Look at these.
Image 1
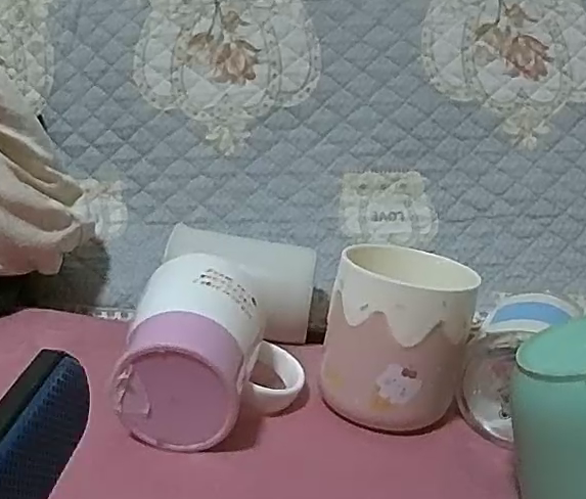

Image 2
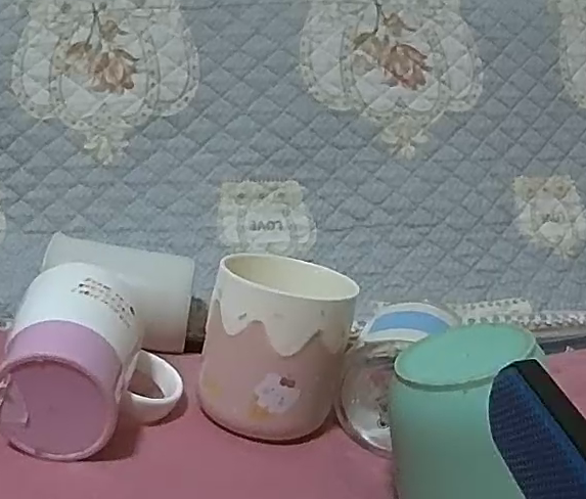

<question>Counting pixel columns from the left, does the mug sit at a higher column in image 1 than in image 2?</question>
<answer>yes</answer>
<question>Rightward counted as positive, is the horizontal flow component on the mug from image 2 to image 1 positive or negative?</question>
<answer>positive</answer>
